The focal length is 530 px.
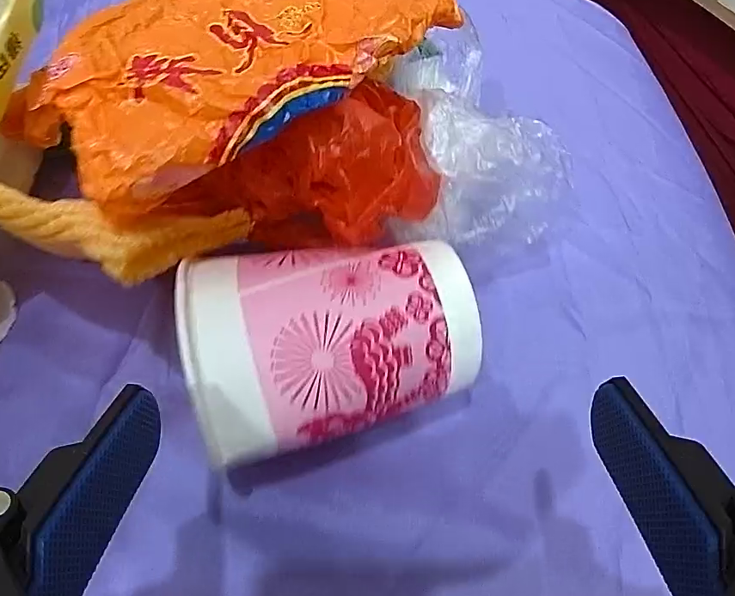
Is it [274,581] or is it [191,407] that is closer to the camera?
[274,581]

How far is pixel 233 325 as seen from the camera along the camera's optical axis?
5.49 inches

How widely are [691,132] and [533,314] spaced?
1.603 feet

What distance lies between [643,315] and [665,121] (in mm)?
164

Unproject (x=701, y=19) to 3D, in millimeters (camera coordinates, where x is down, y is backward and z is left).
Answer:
(-276, -411, -344)

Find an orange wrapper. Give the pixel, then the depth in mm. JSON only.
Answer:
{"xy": [238, 60], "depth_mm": 142}

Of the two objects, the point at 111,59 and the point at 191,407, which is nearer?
the point at 111,59

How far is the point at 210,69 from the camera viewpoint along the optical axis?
0.139m

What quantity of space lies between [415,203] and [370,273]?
0.028 meters

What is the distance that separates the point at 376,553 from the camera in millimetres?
154

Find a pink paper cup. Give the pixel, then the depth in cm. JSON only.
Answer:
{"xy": [332, 348], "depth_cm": 14.3}

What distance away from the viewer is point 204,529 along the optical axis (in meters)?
0.156

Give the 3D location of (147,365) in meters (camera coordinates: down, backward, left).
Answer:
(0.027, -0.188, 0.082)

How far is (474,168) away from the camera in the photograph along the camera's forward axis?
0.178m

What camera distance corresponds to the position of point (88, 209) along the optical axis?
0.143 meters

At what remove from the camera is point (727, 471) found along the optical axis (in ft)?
0.547

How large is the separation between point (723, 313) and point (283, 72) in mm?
215

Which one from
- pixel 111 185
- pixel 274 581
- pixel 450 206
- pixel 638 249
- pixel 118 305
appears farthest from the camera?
pixel 638 249

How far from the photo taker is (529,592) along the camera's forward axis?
14.7 cm
